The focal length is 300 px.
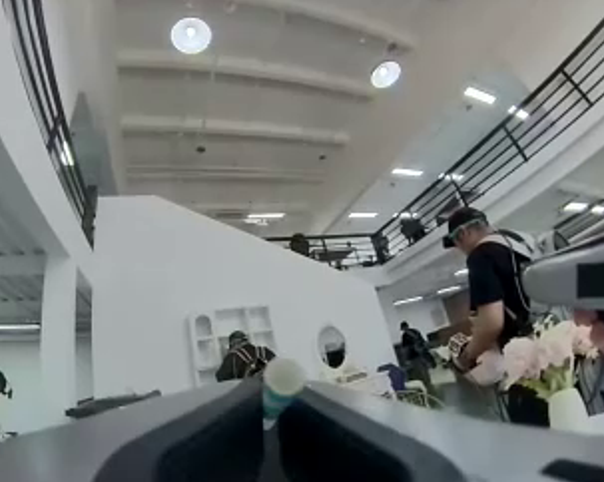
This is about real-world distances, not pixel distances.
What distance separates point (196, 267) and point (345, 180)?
621.8 cm

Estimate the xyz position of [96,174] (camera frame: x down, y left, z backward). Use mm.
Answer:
(-1360, 4166, -5247)

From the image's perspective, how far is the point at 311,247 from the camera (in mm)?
7487

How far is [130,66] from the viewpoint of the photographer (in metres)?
4.667

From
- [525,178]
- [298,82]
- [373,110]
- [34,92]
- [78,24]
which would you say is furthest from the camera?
[373,110]

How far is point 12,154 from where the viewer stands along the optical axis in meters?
1.283

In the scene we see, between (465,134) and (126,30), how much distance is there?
27.546 ft

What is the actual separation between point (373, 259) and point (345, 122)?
3.793 meters

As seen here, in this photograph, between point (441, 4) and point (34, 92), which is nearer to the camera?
point (34, 92)

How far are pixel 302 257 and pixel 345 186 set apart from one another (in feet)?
16.220

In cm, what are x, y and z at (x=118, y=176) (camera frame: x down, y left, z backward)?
(-143.4, 403.8, -586.5)

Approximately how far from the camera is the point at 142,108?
5.672 m

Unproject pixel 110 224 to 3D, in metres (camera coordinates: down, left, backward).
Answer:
(-0.227, 2.672, -3.731)

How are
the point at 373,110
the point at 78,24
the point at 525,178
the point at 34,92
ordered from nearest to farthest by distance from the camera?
the point at 34,92 < the point at 78,24 < the point at 525,178 < the point at 373,110

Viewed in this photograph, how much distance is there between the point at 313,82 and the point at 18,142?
5.944 m

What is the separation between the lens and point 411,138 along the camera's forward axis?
6.795 meters

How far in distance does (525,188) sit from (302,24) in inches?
193.30

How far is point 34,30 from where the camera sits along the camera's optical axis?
1.643 m

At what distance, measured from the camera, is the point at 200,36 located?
345.7cm

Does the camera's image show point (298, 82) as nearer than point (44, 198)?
No

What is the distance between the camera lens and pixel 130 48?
4.435 meters

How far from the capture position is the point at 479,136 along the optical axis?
25.561ft

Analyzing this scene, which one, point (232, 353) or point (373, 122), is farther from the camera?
point (373, 122)
